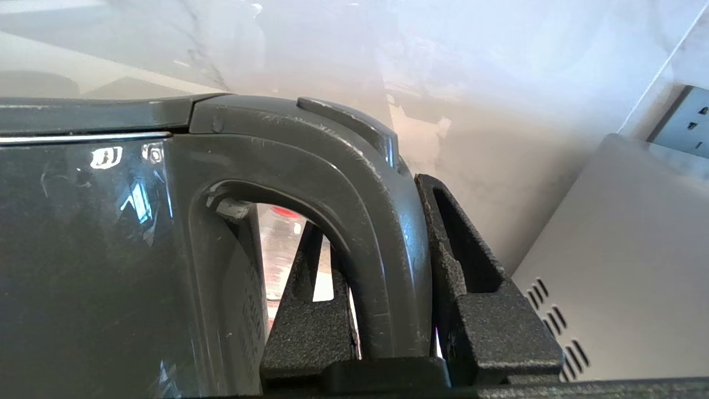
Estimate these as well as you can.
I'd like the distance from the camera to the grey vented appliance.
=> roughly 0.303 metres
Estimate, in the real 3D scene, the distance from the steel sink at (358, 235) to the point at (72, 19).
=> not in this picture
